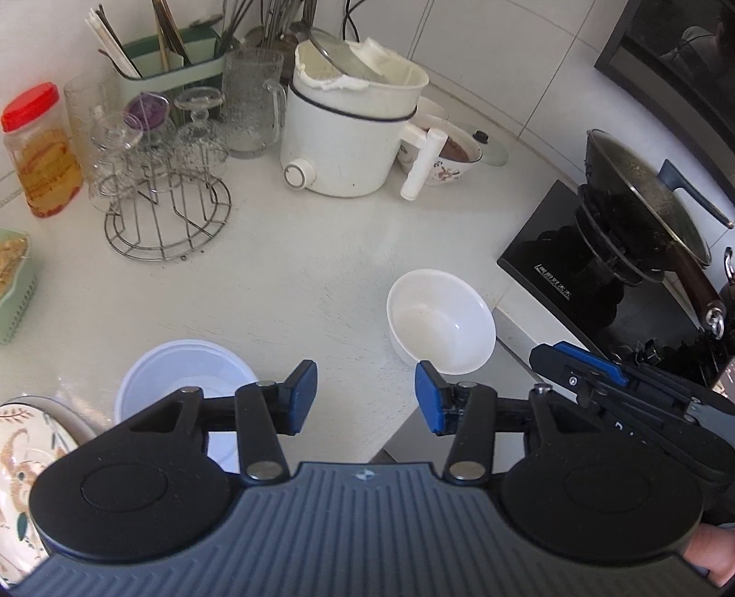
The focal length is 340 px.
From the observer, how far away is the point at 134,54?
307mm

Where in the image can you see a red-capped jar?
(39, 152)

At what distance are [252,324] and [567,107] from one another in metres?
0.871

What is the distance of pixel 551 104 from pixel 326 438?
898 mm

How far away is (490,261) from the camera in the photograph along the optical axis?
47.2 centimetres

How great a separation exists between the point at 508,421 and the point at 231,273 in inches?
12.65

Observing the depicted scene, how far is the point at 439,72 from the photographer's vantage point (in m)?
0.856

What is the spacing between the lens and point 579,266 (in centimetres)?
52.5

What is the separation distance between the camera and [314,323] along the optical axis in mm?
342

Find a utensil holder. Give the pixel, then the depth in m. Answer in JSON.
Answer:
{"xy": [175, 60], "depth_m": 0.339}

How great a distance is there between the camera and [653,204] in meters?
0.466

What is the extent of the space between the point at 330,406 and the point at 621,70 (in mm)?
849

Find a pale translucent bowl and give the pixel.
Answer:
(184,381)

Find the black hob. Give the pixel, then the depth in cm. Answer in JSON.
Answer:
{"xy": [539, 246], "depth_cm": 51.8}

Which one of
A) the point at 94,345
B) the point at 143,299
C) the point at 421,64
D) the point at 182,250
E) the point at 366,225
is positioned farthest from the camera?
the point at 421,64

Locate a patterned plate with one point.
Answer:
(28,464)

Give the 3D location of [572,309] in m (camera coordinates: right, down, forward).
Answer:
(0.306, 0.031, 0.452)

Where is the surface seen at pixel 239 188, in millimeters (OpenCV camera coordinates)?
(-171, -134, 425)

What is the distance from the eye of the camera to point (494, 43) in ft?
2.302

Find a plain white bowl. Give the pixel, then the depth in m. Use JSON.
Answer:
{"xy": [441, 319], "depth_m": 0.382}

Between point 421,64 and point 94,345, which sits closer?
point 94,345

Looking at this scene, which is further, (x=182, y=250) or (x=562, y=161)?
(x=562, y=161)

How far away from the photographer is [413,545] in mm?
42
